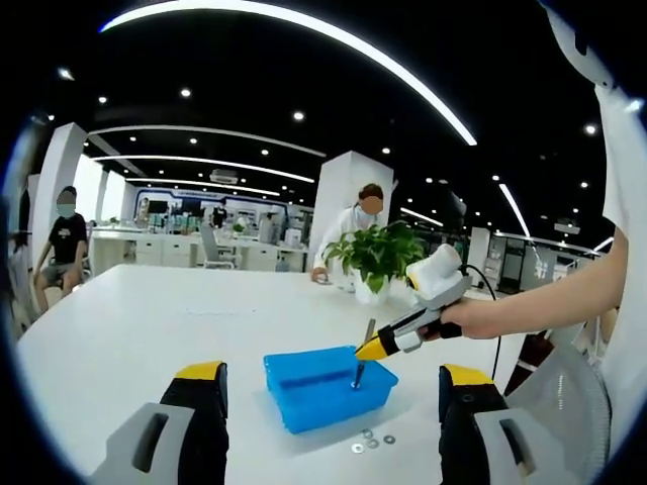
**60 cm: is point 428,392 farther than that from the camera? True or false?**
false

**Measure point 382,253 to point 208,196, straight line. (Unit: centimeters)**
502.8 cm

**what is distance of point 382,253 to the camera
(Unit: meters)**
0.708 m

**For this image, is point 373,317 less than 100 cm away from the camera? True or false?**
true

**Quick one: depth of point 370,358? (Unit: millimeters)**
277 mm

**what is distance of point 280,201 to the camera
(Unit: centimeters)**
497.1 cm

